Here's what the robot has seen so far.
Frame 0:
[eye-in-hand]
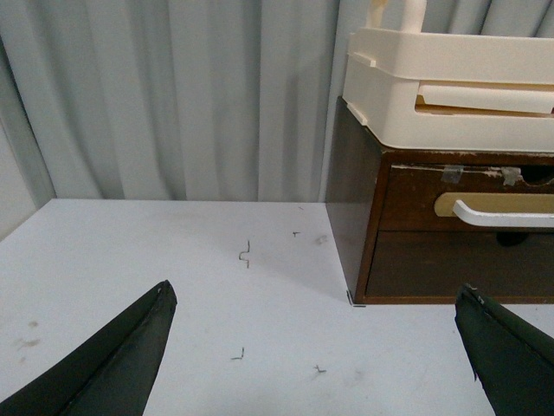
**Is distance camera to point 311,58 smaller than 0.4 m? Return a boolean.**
false

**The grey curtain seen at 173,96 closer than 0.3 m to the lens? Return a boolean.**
false

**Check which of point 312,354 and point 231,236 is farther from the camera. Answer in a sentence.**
Between point 231,236 and point 312,354, the one that lies farther from the camera is point 231,236.

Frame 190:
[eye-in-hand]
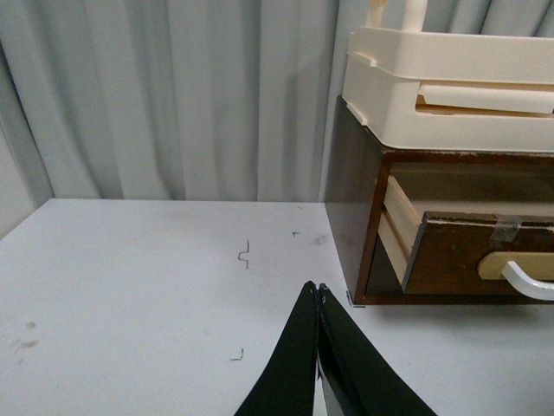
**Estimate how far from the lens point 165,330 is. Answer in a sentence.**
The distance from the camera to point 165,330 is 0.417 m.

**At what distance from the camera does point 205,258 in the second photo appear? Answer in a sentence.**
The distance from the camera to point 205,258 in the second photo is 0.538 m.

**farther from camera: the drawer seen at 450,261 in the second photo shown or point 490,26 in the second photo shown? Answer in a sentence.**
Of the pair the drawer seen at 450,261 in the second photo shown and point 490,26 in the second photo shown, the one farther out is point 490,26 in the second photo shown.

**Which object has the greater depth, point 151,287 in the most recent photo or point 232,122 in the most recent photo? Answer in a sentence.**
Between point 151,287 in the most recent photo and point 232,122 in the most recent photo, the one lying at greater depth is point 232,122 in the most recent photo.

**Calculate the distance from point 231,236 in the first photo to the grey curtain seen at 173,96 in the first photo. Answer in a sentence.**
Between point 231,236 in the first photo and the grey curtain seen at 173,96 in the first photo, the distance is 0.259 m.

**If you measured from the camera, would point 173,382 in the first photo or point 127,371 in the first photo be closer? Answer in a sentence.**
Checking point 173,382 in the first photo against point 127,371 in the first photo, the one with less depth is point 127,371 in the first photo.

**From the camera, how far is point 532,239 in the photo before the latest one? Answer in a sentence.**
The distance from the camera to point 532,239 in the photo before the latest one comes out to 0.405 m.

